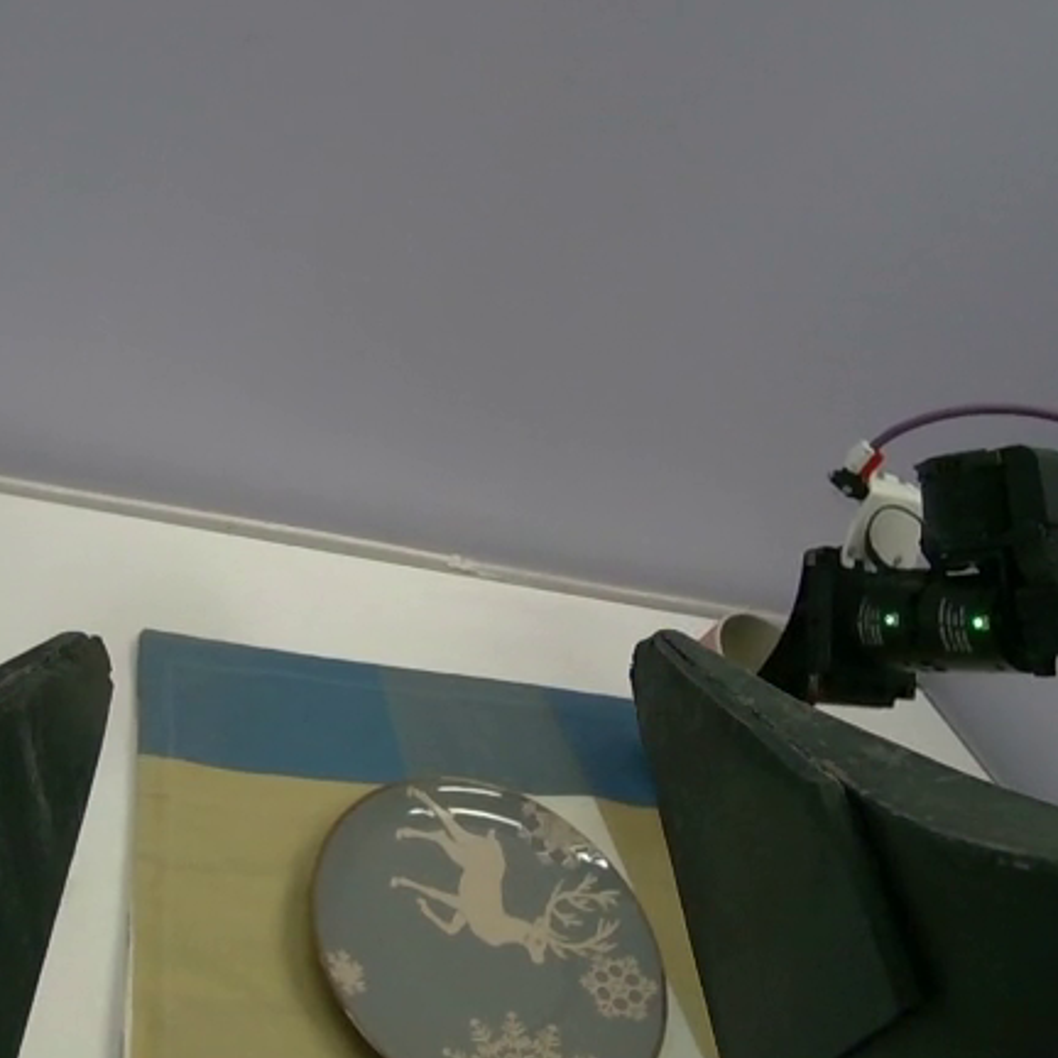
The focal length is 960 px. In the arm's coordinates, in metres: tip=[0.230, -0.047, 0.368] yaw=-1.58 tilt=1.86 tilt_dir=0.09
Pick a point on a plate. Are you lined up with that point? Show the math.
Plate: pixel (486, 946)
Spot straight below the gripper: below the picture
Gap right in the picture ≈ 0.178 m
Gap up in the picture ≈ 0.209 m
Picture right, in the arm's axes = (cos(yaw), sin(yaw)) = (cos(-1.58), sin(-1.58)) = (-0.009, -1.000)
Picture up, in the arm's axes = (-sin(yaw), cos(yaw)) = (1.000, -0.009)
Move = gap right × picture right + gap up × picture up = 0.178 × (-0.009, -1.000) + 0.209 × (1.000, -0.009) = (0.207, -0.180) m
Goal = tip + move = (0.230, -0.047) + (0.207, -0.180) = (0.437, -0.227) m
Length of the move = √(0.207² + (-0.180)²) = 0.274 m
Lined up (within 0.02 m)? 0.274 ≥ 0.02, so no
